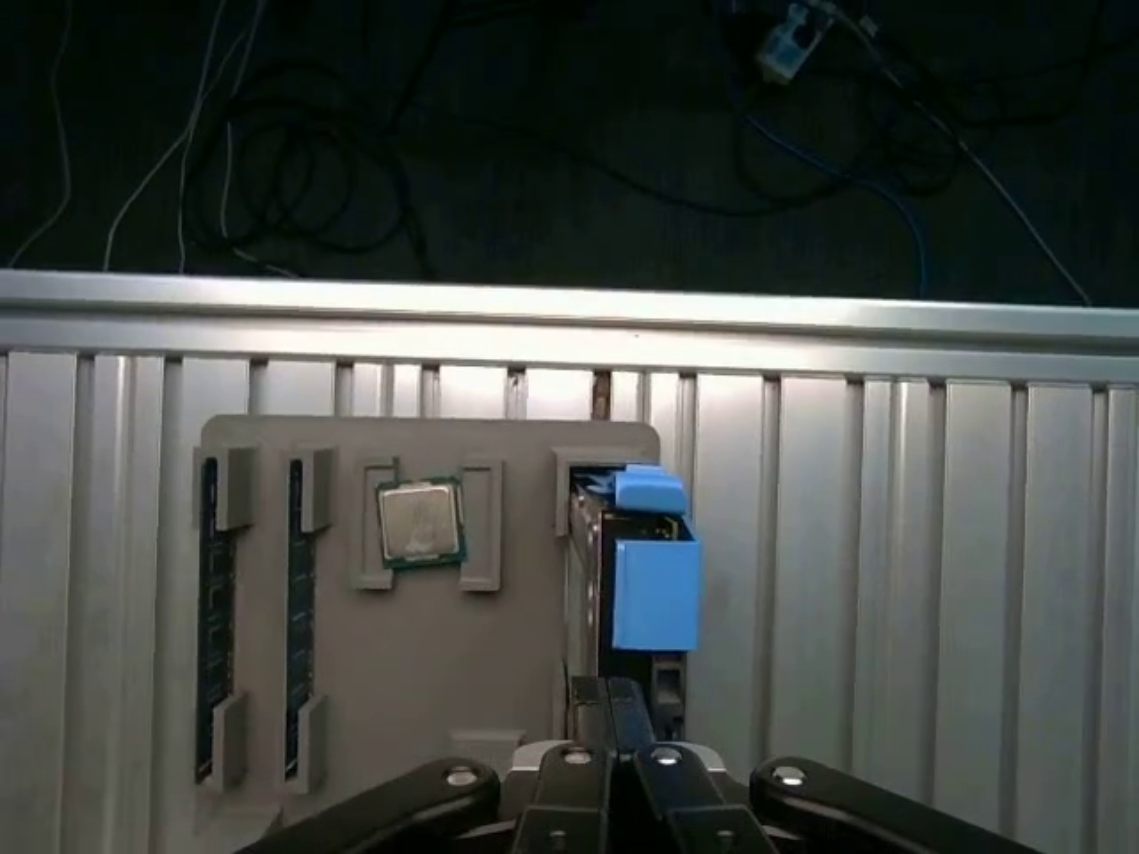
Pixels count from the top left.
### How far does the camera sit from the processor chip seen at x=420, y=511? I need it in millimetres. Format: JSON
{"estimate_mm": 306}

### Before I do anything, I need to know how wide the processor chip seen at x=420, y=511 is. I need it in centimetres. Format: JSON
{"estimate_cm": 3.6}

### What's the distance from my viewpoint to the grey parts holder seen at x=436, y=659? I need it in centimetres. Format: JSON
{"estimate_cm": 31.9}

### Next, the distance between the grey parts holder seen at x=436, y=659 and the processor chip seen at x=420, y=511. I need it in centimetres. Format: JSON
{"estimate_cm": 7.0}

